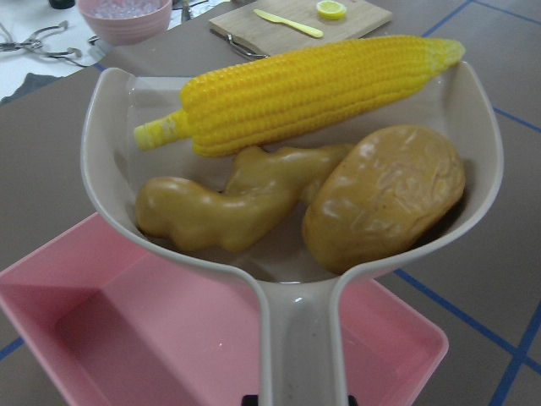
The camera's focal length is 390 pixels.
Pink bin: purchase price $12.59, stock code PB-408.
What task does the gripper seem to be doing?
Moving food items with a scoop
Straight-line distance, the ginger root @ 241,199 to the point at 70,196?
around 422 millimeters
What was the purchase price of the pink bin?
The pink bin's purchase price was $12.59.
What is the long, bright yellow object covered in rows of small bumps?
It is an ear of corn.
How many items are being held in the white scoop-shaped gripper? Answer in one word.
Three
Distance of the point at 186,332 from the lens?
around 412 millimeters
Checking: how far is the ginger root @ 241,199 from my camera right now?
around 192 millimeters
